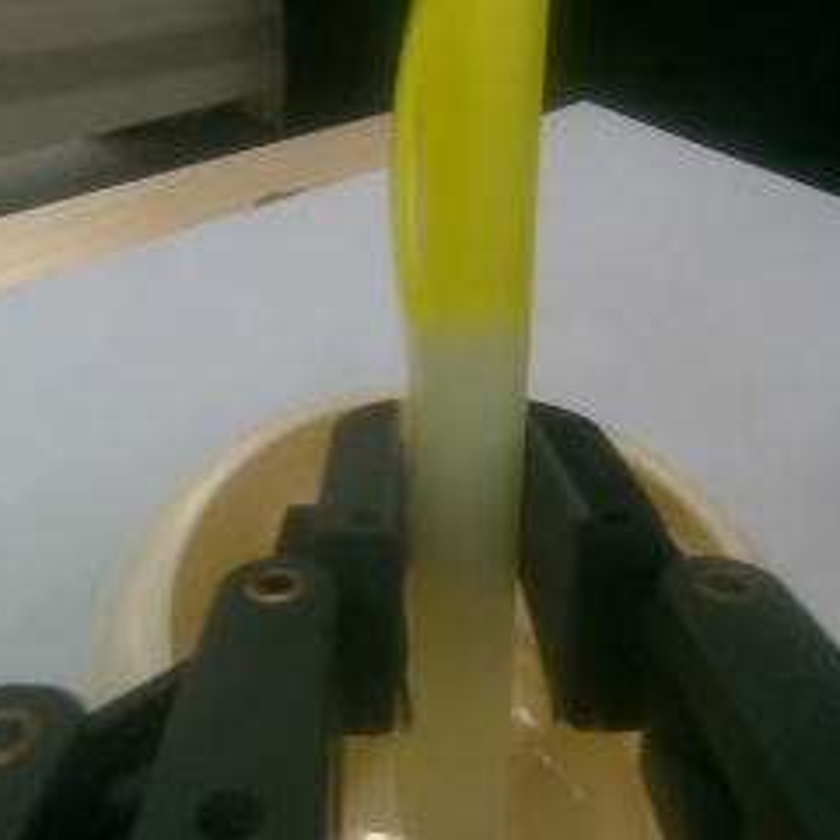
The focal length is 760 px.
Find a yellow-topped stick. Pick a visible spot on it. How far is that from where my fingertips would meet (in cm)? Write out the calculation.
Where the fingertips would meet: pixel (450, 471), depth ≈ 11.4 cm
Yellow-topped stick: pixel (463, 176), depth ≈ 8.5 cm
Forward = object depth − fingertip depth = 8.5 − 11.4 = -2.9 cm
Right of the fingertips ≈ -0.1 cm
Down from the fingertips ≈ -3.5 cm
Distance = √(forward² + right² + down²) = √((-2.9)² + (-0.1)² + (-3.5)²) = 4.5 cm
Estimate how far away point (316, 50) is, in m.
1.43
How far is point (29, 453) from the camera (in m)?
0.25
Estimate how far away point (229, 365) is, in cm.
28.9
